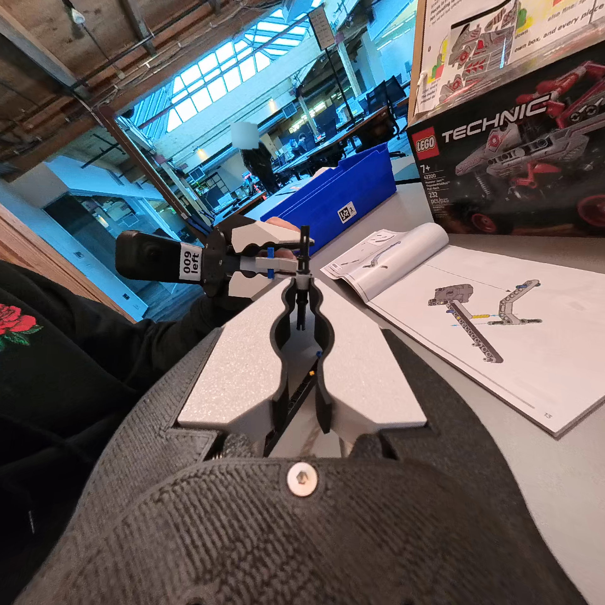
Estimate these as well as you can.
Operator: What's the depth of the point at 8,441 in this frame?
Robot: Maybe 0.7 feet.
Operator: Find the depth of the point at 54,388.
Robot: Roughly 0.8 feet.
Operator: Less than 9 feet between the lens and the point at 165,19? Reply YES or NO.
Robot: NO
